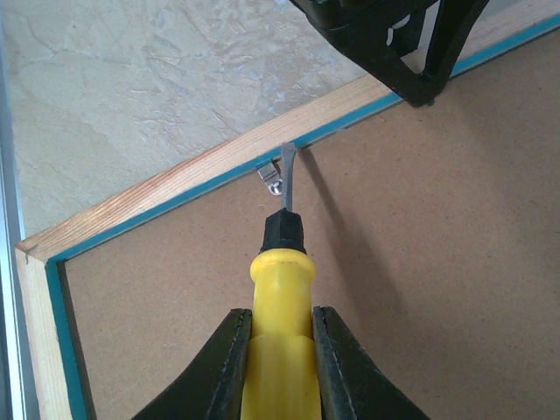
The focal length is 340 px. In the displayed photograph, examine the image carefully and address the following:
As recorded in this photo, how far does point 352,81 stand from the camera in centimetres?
15.8

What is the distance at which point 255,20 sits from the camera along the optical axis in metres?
0.196

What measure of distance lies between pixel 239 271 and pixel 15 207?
15.9 cm

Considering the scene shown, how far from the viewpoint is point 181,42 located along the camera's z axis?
7.97 inches

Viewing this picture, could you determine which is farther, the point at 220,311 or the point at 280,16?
the point at 280,16

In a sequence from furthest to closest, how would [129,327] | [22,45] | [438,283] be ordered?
[22,45], [129,327], [438,283]

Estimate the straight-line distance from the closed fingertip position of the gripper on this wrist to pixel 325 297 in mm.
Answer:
50

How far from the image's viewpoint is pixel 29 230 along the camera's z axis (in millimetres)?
190

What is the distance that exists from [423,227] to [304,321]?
0.257 ft

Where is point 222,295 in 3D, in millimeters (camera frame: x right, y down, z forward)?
(-25, 38, 150)

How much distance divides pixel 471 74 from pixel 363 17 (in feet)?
0.292

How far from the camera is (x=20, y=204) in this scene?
195 millimetres

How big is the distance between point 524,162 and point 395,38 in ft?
0.249

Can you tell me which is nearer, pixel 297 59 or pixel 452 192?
pixel 452 192

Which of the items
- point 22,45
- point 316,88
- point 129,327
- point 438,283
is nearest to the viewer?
point 438,283

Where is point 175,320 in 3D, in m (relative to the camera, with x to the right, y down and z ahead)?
(-0.046, 0.050, 0.151)

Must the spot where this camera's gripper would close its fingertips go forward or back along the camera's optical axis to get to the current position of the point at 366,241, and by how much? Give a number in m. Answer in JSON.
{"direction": "forward", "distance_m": 0.049}

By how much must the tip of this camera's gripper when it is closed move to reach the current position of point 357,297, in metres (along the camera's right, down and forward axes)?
(0.031, 0.003, 0.043)

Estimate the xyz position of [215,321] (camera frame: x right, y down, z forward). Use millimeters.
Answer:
(-28, 49, 148)

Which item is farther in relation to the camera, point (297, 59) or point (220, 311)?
point (297, 59)

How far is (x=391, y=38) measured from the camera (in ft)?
0.505

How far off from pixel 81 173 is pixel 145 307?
3.55 inches

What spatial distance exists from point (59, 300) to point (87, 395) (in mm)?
45

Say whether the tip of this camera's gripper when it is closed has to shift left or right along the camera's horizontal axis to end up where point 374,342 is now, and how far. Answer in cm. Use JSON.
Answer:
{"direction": "right", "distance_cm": 3.6}

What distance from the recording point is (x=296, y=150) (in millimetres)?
160

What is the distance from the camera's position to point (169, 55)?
202mm

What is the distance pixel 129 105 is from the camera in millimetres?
198
